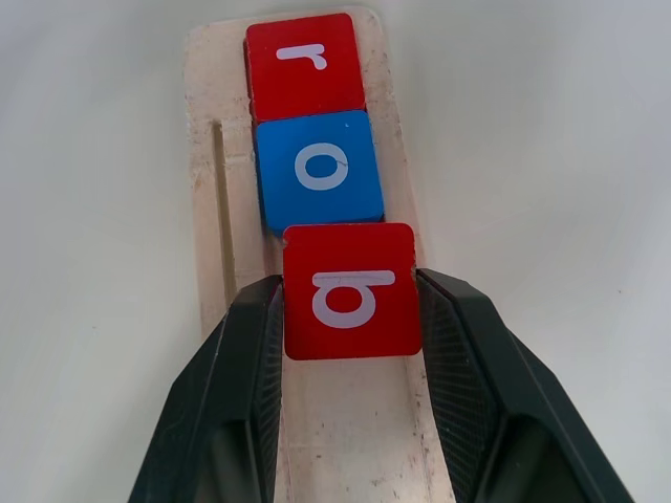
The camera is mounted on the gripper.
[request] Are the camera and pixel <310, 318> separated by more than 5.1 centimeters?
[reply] Yes.
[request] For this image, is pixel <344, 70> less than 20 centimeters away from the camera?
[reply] Yes.
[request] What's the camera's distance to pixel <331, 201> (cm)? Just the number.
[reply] 10.9
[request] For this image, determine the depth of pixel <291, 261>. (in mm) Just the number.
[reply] 96
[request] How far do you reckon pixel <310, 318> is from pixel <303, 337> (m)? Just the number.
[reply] 0.005
